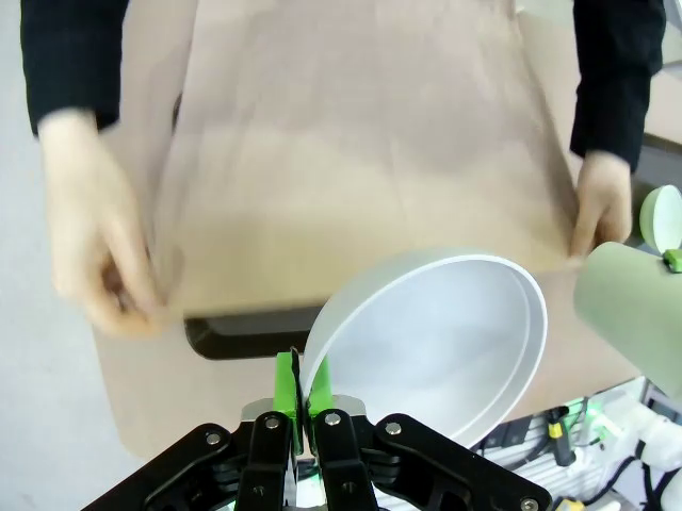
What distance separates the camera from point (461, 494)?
3.18 inches

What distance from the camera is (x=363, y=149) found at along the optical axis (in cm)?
38.7

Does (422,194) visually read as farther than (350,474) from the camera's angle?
Yes

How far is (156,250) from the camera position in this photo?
0.370 meters

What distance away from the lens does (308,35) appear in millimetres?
372

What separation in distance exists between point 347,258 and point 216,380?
211 mm

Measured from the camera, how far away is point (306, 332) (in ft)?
1.399

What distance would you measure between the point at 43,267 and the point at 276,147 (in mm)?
1230

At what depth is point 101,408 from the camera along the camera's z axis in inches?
50.15

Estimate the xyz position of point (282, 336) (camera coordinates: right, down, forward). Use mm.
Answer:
(-55, 82, 421)

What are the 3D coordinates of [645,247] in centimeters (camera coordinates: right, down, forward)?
(53.1, -2.7, 50.6)

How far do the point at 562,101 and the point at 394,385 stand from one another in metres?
0.486

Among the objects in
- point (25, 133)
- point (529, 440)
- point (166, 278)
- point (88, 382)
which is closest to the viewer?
point (166, 278)

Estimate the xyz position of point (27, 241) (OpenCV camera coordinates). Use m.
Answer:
(-1.093, -0.080, 1.079)

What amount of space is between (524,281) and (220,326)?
34.1 centimetres

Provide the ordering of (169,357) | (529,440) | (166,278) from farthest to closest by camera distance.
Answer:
(529,440)
(169,357)
(166,278)

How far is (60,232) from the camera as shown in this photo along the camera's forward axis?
0.695 ft

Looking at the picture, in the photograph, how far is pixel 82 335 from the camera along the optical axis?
120.6 cm

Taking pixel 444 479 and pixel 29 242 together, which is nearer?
pixel 444 479

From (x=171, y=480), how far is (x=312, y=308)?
1.136 ft

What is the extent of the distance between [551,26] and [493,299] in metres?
0.510

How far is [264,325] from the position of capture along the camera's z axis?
0.422 meters

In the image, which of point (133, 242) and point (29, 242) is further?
point (29, 242)
